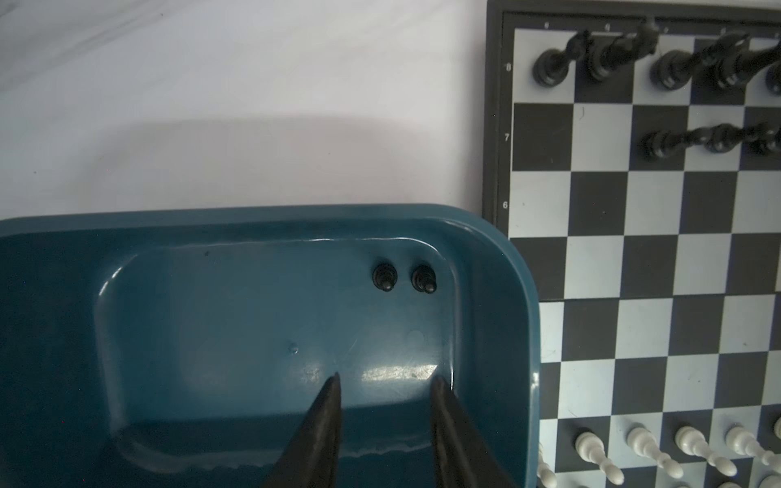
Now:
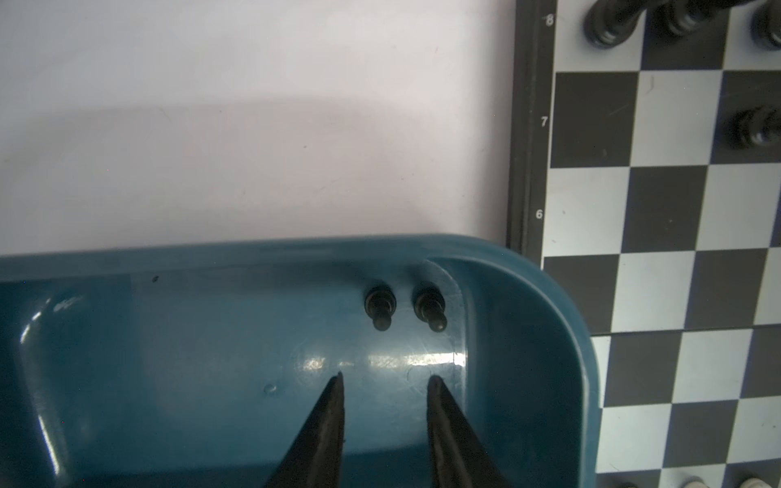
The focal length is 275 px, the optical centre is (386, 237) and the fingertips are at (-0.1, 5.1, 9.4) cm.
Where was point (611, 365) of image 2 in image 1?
[565, 326]
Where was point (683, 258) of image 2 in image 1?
[615, 241]
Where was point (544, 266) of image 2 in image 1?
[510, 240]
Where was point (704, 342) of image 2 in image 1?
[637, 308]
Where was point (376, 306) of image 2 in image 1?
[381, 275]
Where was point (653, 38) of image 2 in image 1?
[582, 81]
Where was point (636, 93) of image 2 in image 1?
[572, 119]
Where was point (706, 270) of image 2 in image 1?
[633, 251]
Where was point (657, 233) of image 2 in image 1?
[594, 221]
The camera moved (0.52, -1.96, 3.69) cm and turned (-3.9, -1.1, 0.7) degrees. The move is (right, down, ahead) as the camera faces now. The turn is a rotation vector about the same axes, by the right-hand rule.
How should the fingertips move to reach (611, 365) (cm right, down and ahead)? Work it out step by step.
In image 1: (565, 326)
Lens distortion: small
Corrected for the turn = (565, 326) rotated by (3.9, 1.1, -0.7) degrees = (570, 305)
Shift in y = 305 - 365 = -60 px
Pixels from centre = 305 - 237 = 68 px
Depth = (focal length * move down - pixels from centre * move ahead) / shift = (275 * (-1.96) - 68 * 3.69) / (-60) = (-539 - 250.92) / (-60) = -789.92 / (-60) = 13.2 cm
Right of the camera ≈ 10.8 cm
Down from the camera ≈ 5.8 cm
From the fingertips = (right, down, depth) - fingertips = (10.8, 5.8, 13.2) - (-0.1, 5.1, 9.4) = (10.9, 0.7, 3.8) cm
Between the fingers? no
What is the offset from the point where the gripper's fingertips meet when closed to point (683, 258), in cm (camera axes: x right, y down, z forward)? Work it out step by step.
In image 1: (615, 241)
Lens distortion: small
Corrected for the turn = (615, 241) rotated by (3.9, 1.1, -0.7) degrees = (624, 219)
Shift in x = 624 - 683 = -59 px
Pixels from centre = 624 - 386 = 238 px
Depth = (focal length * move right - pixels from centre * move ahead) / shift = (275 * 0.52 - 238 * 3.69) / (-59) = (143 - 878.22) / (-59) = -735.22 / (-59) = 12.5 cm
Right of the camera = (x - centre x) * depth / focal length = (683 - 386) * 12.5 / 275 = 13.5 cm
Down from the camera = (y - centre y) * depth / focal length = (258 - 237) * 12.5 / 275 = 1.0 cm
From the fingertips = (right, down, depth) - fingertips = (13.5, 1.0, 12.5) - (-0.1, 5.1, 9.4) = (13.6, -4.1, 3.1) cm
Between the fingers? no
